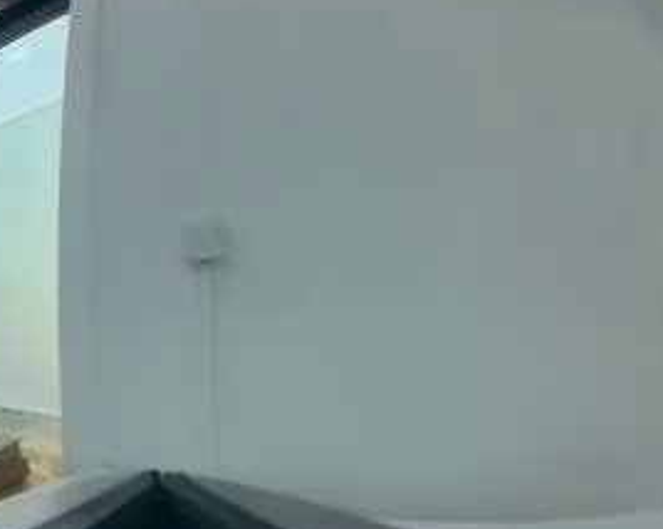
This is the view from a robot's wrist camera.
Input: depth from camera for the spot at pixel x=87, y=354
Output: 66.4 cm
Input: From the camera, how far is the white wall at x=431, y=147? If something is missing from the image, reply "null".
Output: 73.4 cm
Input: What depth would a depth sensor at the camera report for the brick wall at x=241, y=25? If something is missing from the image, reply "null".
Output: null
